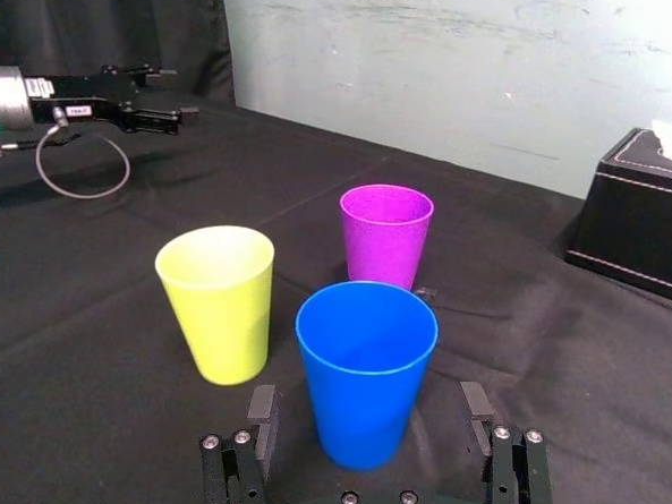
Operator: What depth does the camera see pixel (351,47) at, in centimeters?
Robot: approximately 94.0 cm
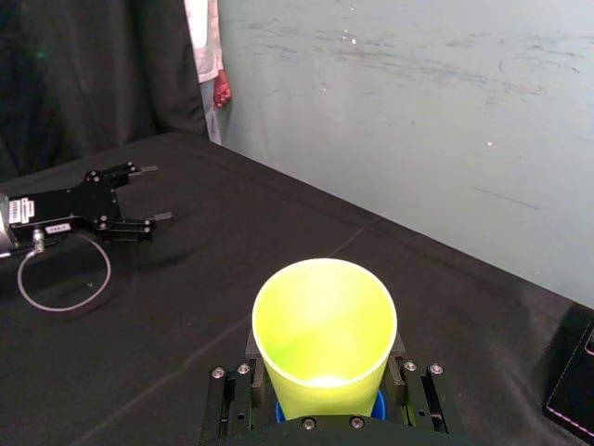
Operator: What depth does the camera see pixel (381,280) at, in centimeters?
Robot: approximately 43.1 cm
